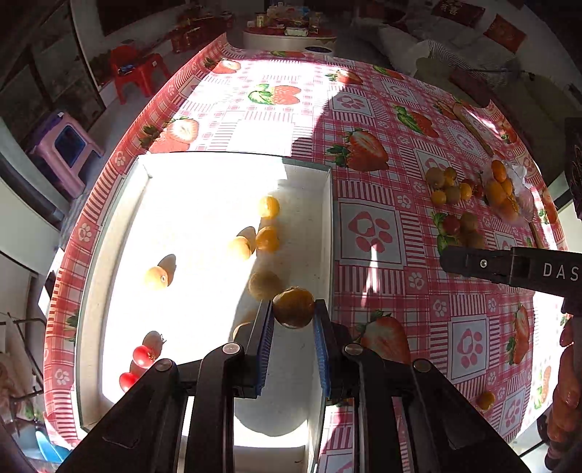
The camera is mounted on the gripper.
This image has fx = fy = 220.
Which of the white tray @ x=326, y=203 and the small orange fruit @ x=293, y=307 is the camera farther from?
The farther one is the white tray.

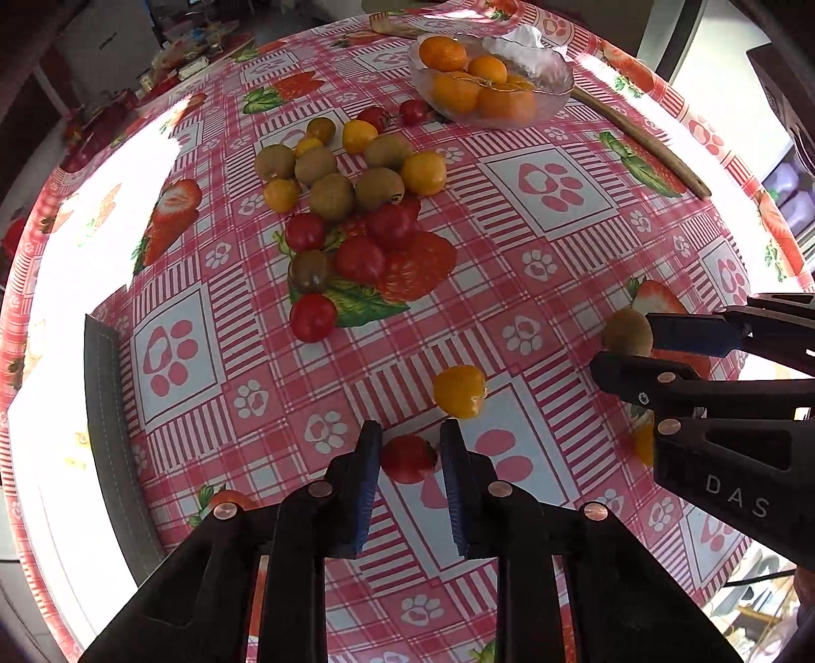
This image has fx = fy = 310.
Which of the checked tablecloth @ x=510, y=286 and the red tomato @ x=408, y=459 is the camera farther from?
The farther one is the checked tablecloth.

